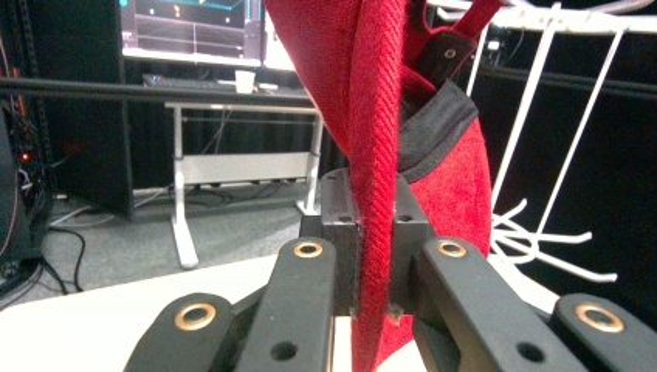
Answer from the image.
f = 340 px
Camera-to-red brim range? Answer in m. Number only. 0.08
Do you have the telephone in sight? no
